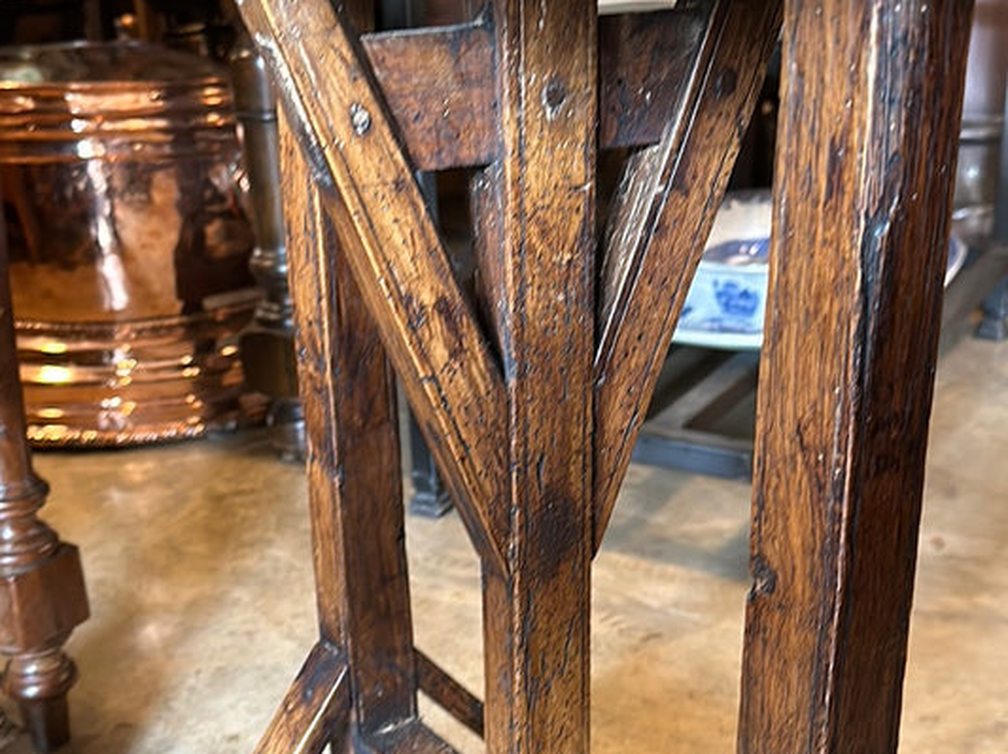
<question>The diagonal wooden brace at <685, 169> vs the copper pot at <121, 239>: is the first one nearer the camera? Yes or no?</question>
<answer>Yes.</answer>
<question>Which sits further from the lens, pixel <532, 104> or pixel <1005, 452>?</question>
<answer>Pixel <1005, 452>.</answer>
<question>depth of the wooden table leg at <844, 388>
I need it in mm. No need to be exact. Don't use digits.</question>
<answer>One thousand twelve millimetres.</answer>
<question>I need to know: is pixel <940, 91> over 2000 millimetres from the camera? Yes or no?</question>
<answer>No.</answer>
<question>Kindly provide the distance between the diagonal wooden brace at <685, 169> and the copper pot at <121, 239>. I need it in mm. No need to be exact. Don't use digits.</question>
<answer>One thousand three hundred seventy-five millimetres.</answer>
